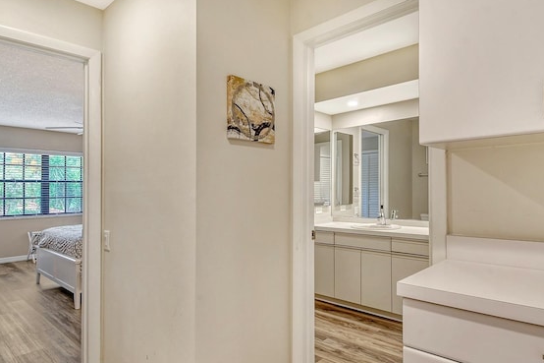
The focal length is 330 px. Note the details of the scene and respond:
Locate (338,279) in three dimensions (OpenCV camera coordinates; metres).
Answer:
(0.70, 1.04, 3.44)

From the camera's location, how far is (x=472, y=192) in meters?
1.42

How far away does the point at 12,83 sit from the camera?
3.89 m

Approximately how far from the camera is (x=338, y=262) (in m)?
3.46

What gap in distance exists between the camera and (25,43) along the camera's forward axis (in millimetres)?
1938

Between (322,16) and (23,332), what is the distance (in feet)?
12.1

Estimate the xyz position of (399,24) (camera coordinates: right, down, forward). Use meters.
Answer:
(1.02, -1.25, 2.64)

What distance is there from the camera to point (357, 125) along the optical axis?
401cm

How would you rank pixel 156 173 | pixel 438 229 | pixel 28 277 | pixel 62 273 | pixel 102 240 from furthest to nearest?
pixel 28 277 → pixel 62 273 → pixel 102 240 → pixel 156 173 → pixel 438 229

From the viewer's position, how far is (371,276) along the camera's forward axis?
3182 millimetres

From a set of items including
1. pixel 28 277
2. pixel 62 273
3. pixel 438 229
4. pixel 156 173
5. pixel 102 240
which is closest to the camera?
pixel 438 229

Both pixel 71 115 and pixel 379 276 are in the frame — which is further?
pixel 71 115

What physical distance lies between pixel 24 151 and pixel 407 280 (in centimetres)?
746

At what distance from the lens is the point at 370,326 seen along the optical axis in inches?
118

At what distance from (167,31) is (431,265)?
68.0 inches

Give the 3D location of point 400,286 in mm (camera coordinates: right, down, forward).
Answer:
(437, 358, 1109)

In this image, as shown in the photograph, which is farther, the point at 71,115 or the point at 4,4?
the point at 71,115

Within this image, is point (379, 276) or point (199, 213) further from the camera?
point (379, 276)

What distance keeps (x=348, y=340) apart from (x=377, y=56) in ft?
8.67

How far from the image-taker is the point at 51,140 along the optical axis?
674 centimetres

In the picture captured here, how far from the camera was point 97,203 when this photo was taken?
2.20m

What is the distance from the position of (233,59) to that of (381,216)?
2655 mm

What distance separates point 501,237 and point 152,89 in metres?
1.82
